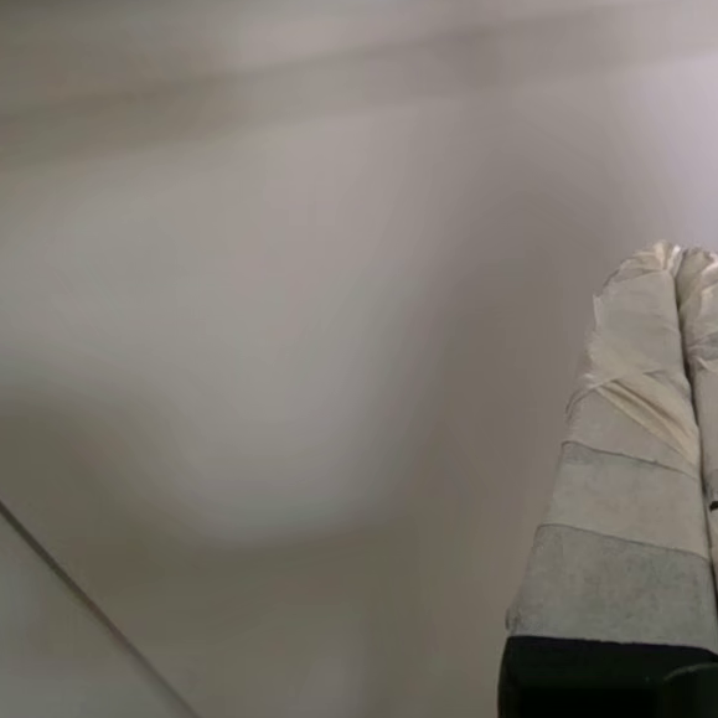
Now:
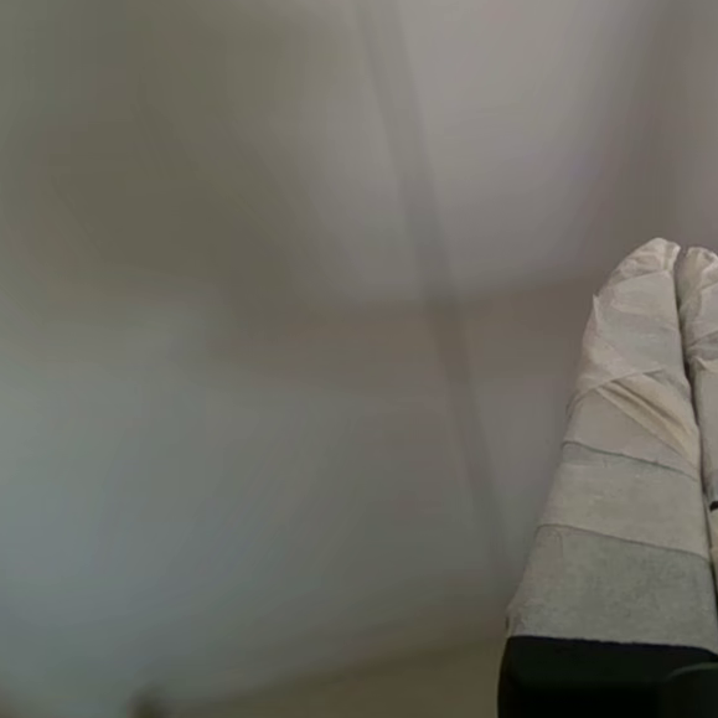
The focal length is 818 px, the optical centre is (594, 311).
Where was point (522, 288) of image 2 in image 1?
[245, 621]
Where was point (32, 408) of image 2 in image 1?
out of view
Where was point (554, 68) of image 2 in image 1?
[215, 434]
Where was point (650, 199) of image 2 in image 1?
[380, 511]
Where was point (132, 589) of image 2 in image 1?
out of view
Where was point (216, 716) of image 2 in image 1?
out of view
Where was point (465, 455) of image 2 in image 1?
out of view
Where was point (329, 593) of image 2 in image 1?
out of view
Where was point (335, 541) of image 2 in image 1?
out of view
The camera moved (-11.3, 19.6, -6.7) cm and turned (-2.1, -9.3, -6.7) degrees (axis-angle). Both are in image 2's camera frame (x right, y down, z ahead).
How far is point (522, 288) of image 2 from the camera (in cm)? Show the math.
Same point in image 1: (245, 621)
Lens distortion: small
Corrected for the turn = (245, 621) rotated by (2.1, 9.3, 6.7) degrees = (367, 539)
Shift in y = 539 - 288 = 251 px
Pixels from centre = 539 - 311 = 228 px
Depth = (focal length * move down - pixels from centre * move ahead) / shift = (818 * 19.6 - 228 * (-6.7)) / 251 = (16032.8 - (-1527.6)) / 251 = 17560.4 / 251 = 70.0 cm
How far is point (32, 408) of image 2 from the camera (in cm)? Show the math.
Same point in image 1: out of view, so can't triangulate
Depth by eye: about 64.3 cm
